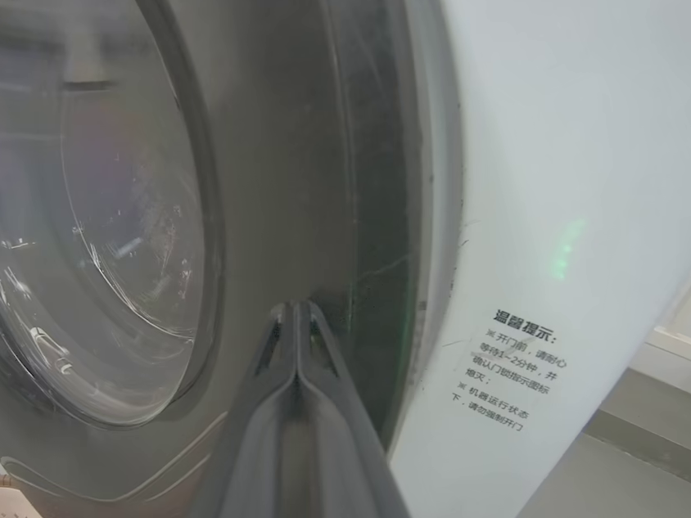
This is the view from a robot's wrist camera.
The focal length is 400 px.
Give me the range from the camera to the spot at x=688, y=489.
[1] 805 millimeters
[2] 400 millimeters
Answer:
[1] 805 millimeters
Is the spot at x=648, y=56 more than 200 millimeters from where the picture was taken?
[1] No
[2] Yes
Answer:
[1] No
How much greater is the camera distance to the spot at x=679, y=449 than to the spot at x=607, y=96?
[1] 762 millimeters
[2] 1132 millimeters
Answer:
[1] 762 millimeters
